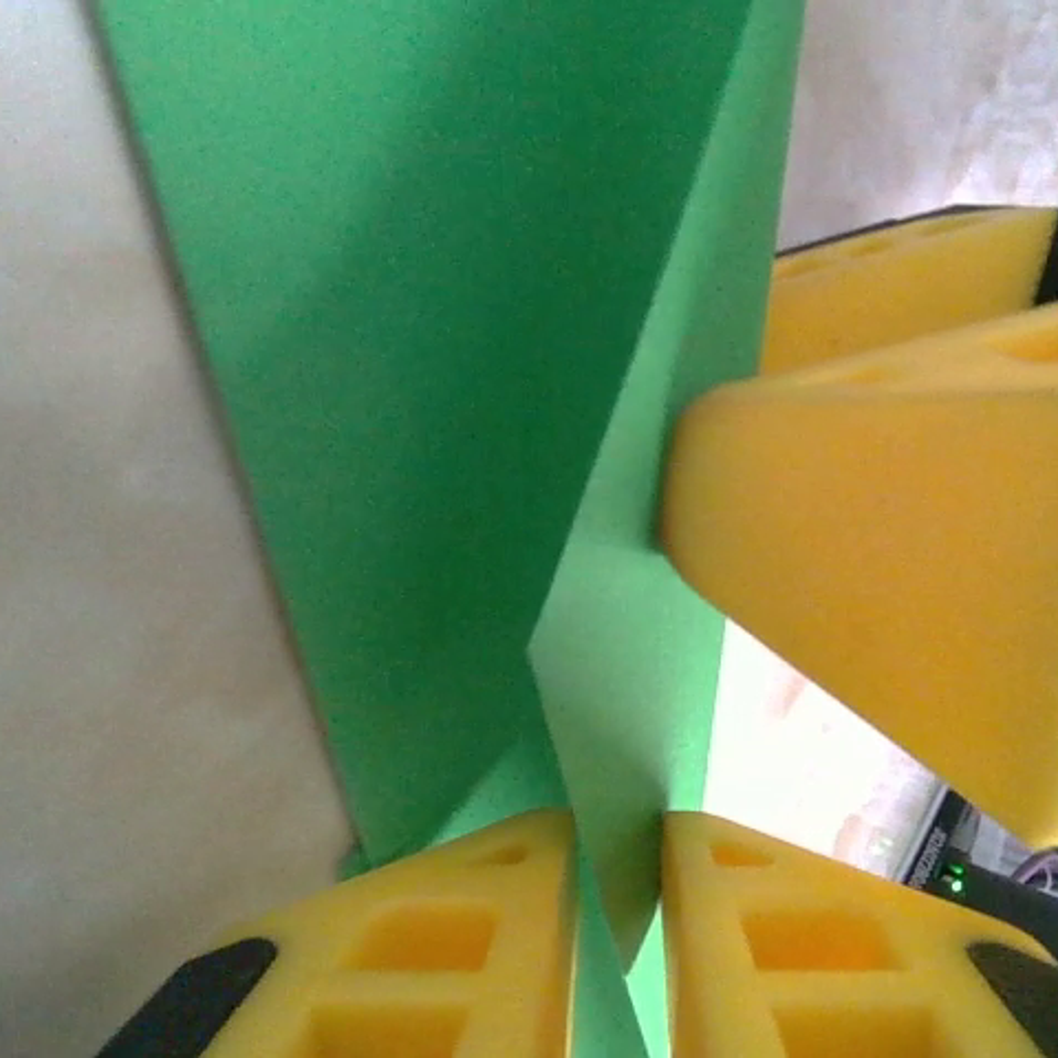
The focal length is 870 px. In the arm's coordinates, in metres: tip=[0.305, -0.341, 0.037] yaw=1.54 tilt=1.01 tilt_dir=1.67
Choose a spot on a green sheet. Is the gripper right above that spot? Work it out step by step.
Green sheet: pixel (448, 214)
Going straight down, the gripper lands at: (621, 852)
Offset right in the picture ≈ -0.007 m
Offset up in the picture ≈ 0.065 m
Picture right, in the arm's axes = (cos(yaw), sin(yaw)) = (cos(1.54), sin(1.54)) = (0.031, 1.000)
Picture up, in the arm's axes = (-sin(yaw), cos(yaw)) = (-1.000, 0.031)
Move = offset right · picture right + offset up · picture up = -0.007 · (0.031, 1.000) + 0.065 · (-1.000, 0.031) = (-0.065, -0.005) m
New position = tip + move = (0.305, -0.341) + (-0.065, -0.005) = (0.240, -0.346) m
Length of the move = √((-0.065)² + (-0.005)²) = 0.065 m
Lined up (within 0.02 m)? 0.065 ≥ 0.02, so no
